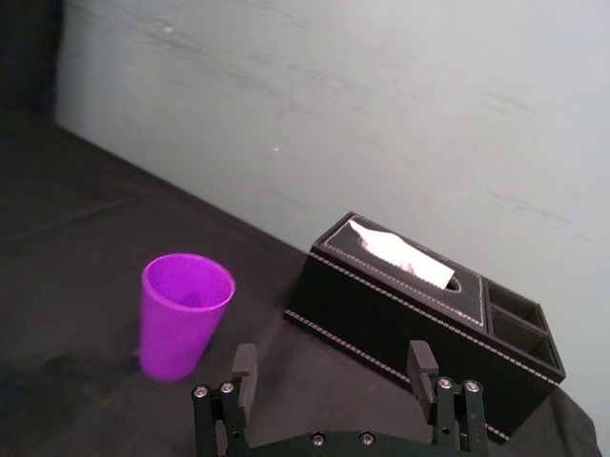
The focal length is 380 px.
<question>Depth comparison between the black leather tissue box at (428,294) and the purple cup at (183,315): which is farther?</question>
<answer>black leather tissue box</answer>
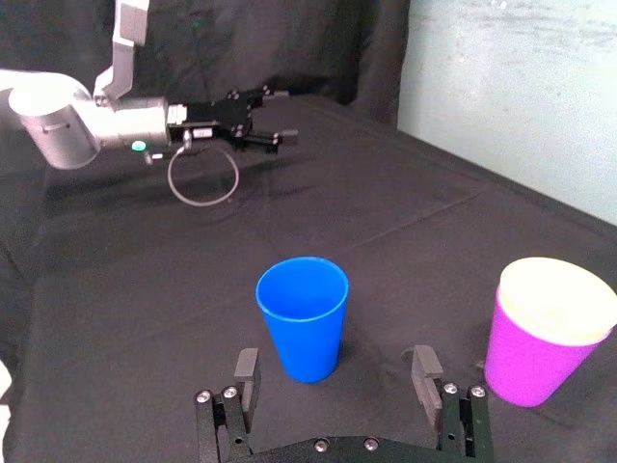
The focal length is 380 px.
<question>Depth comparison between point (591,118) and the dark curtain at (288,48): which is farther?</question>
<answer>dark curtain at (288,48)</answer>
